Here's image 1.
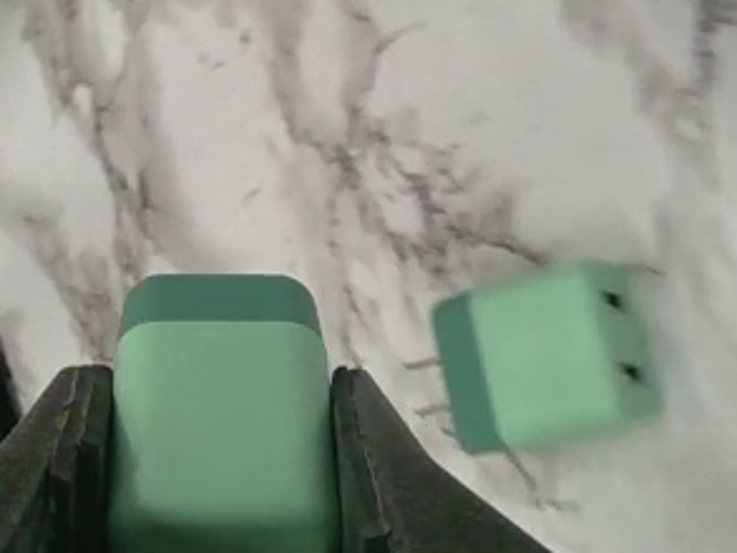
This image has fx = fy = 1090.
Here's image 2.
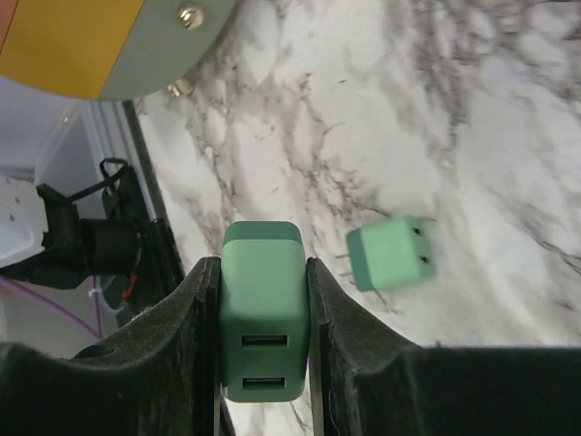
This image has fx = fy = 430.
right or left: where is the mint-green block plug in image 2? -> right
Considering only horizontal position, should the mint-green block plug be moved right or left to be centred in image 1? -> left
